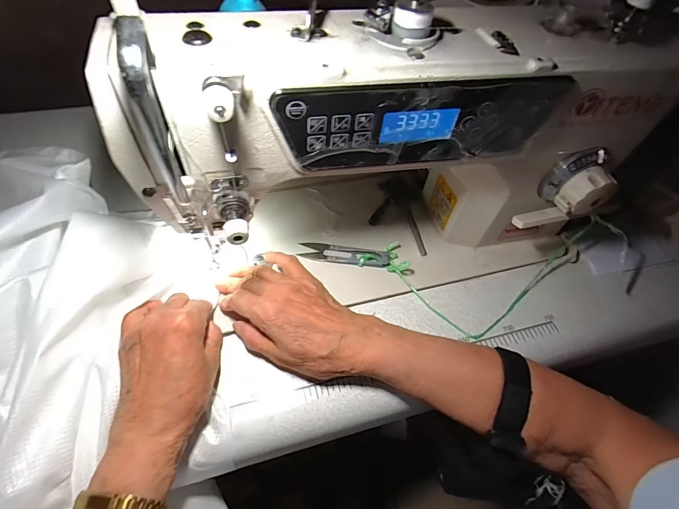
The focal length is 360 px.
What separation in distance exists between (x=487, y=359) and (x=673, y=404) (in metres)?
0.43

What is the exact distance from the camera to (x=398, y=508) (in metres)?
0.49

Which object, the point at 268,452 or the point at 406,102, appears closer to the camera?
the point at 406,102

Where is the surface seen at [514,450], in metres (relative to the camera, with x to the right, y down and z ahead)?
(0.136, 0.152, 0.280)

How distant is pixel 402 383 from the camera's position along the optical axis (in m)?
0.29

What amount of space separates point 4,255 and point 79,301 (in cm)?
8.2

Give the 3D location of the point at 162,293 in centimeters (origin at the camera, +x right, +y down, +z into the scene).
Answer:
(-16.4, 3.6, 33.3)

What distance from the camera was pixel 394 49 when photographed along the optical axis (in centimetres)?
23.1

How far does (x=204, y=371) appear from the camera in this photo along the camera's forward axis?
0.891 ft

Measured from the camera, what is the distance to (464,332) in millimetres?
353

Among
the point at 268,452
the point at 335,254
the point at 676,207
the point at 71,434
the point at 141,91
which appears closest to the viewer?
the point at 141,91

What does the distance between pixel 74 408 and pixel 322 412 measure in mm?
183

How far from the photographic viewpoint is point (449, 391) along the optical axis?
0.29 metres

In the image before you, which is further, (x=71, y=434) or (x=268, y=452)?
(x=268, y=452)

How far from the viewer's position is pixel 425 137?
0.861 feet

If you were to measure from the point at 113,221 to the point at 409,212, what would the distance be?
0.30 meters

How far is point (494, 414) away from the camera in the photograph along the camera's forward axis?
0.28 metres

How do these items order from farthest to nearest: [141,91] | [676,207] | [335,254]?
1. [676,207]
2. [335,254]
3. [141,91]

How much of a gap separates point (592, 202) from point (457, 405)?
216mm

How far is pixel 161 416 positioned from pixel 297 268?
16.2cm

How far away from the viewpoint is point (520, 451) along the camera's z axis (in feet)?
0.92

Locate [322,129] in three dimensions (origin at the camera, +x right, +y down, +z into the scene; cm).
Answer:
(-1.1, -8.1, 23.4)
